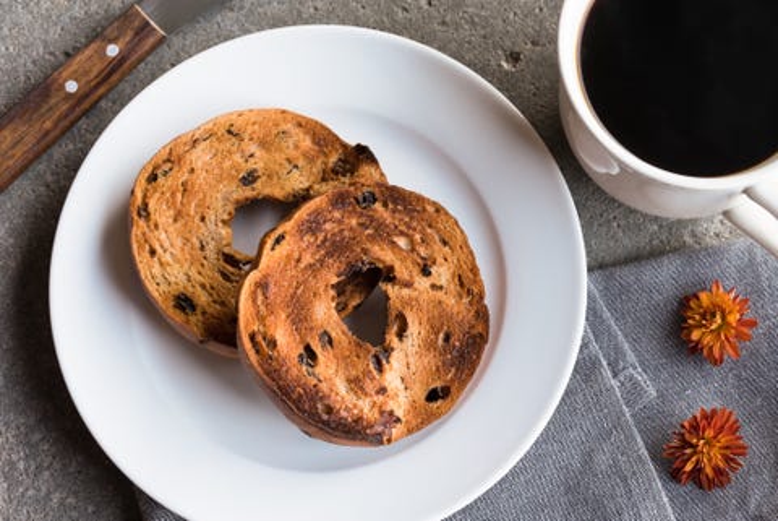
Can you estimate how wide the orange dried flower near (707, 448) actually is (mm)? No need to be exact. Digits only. 34
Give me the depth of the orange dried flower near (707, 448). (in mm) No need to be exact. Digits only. 652
